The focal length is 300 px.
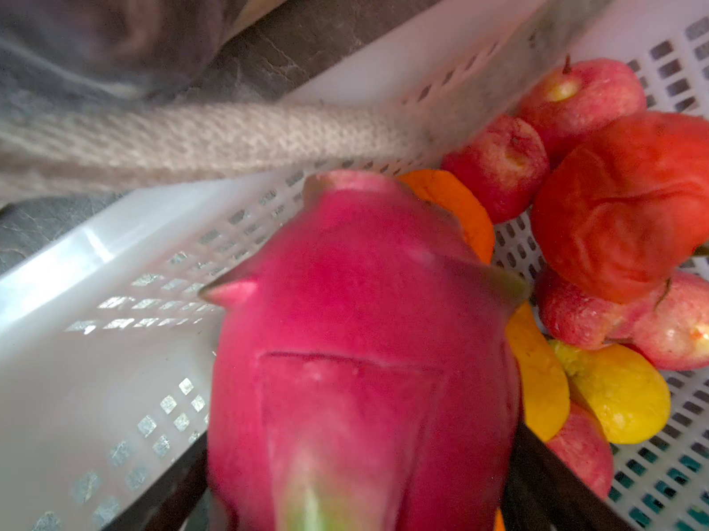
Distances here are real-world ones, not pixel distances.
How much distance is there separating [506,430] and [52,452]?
0.436 feet

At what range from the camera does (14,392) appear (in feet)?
0.284

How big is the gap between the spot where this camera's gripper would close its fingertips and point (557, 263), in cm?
11.6

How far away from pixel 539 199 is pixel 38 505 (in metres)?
0.210

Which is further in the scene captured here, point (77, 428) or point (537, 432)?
point (537, 432)

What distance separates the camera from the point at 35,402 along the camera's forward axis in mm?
93

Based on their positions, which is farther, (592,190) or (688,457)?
(688,457)

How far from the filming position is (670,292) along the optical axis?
17.0 centimetres

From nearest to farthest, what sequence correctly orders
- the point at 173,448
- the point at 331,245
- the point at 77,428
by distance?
the point at 331,245 < the point at 77,428 < the point at 173,448

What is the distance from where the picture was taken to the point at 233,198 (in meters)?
0.081

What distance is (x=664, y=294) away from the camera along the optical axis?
16.6cm

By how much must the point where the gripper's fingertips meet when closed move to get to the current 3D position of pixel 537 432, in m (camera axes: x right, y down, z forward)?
(0.081, 0.022, 0.038)

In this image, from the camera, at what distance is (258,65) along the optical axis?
0.176 meters

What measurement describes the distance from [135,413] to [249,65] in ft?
0.578

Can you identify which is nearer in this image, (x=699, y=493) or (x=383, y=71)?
(x=383, y=71)

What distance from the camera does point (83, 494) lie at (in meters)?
0.099

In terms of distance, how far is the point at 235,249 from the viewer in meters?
0.110

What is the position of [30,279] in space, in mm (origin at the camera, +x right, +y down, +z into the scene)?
(-75, 3, 71)

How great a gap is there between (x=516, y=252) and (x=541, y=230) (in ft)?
0.220

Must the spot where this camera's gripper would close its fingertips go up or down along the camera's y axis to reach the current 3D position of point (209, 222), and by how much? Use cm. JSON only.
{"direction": "up", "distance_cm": 5.9}

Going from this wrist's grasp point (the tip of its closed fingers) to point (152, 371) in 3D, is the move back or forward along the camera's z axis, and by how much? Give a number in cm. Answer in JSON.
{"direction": "forward", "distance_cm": 4.3}

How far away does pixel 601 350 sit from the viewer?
0.181m

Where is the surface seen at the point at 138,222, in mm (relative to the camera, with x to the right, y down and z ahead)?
(-53, -10, 74)

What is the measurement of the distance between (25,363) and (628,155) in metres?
0.205

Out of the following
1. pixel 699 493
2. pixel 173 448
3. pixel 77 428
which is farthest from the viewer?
pixel 699 493

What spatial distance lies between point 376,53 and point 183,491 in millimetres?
113

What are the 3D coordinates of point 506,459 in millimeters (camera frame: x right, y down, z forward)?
(35, 42, 70)
